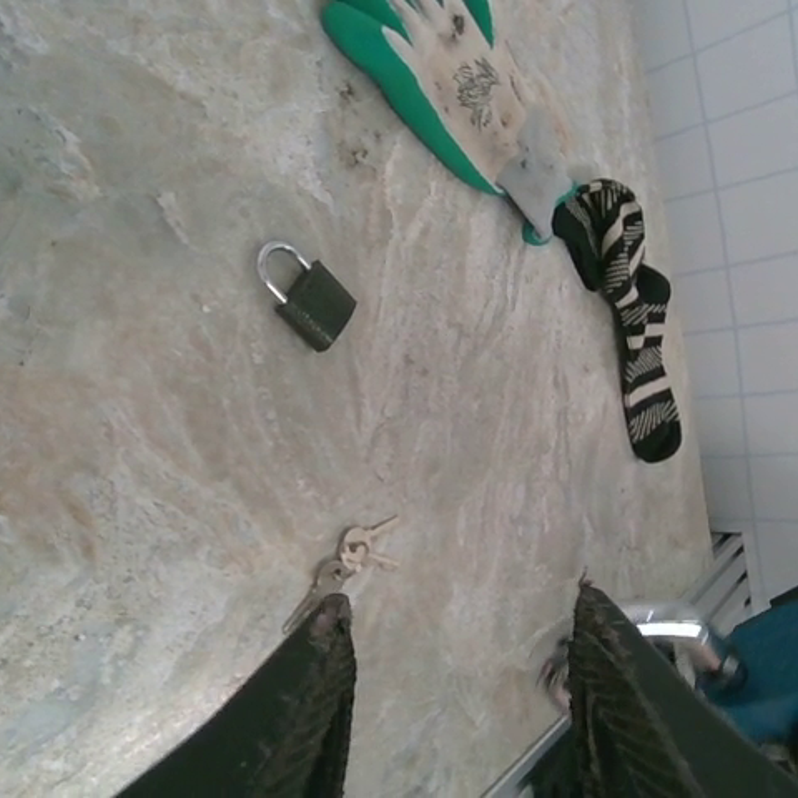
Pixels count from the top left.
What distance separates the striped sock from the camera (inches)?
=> 19.5
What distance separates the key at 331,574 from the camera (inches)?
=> 11.8
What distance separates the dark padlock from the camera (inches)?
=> 11.5
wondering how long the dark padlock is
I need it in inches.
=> 2.0
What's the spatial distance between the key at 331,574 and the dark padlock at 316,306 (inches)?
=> 4.8
